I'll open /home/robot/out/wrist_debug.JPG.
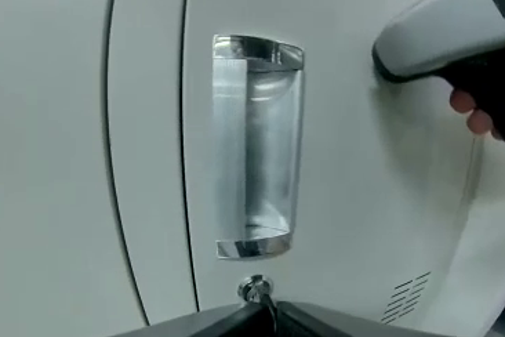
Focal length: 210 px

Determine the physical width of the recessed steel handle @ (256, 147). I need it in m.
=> Approx. 0.044m.
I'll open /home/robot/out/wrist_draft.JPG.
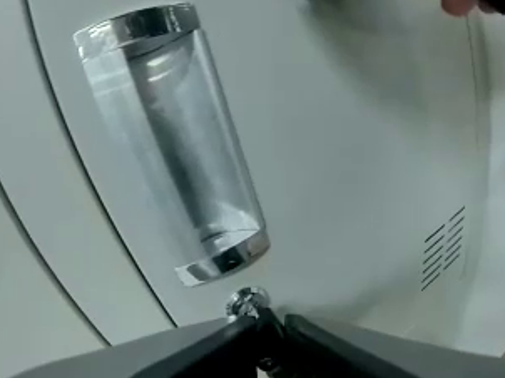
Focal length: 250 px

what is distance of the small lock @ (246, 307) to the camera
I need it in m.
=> Approx. 0.128m.
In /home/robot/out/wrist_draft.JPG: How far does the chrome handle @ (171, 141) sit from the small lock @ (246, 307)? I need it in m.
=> Approx. 0.092m.
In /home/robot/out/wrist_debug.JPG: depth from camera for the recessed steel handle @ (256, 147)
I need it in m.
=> Approx. 0.102m.
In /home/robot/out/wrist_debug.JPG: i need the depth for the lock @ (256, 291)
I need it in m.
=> Approx. 0.135m.
